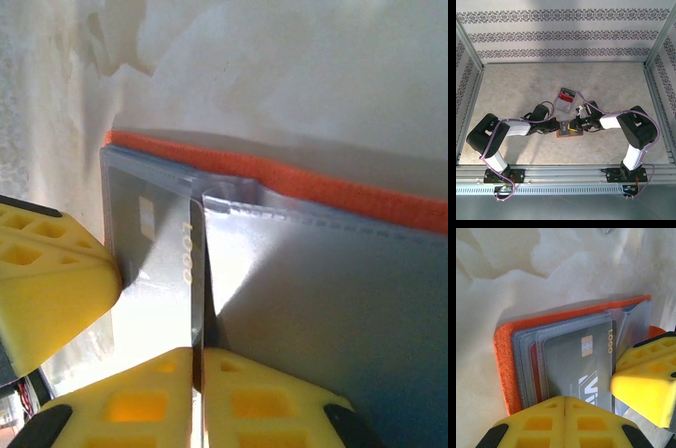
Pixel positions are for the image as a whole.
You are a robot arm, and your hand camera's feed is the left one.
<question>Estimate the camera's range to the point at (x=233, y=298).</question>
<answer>Approx. 8.1 centimeters.</answer>
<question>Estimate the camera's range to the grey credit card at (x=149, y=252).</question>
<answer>Approx. 10.6 centimeters.</answer>
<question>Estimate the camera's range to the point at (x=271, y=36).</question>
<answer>Approx. 7.0 centimeters.</answer>
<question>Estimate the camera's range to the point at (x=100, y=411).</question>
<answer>Approx. 6.1 centimeters.</answer>
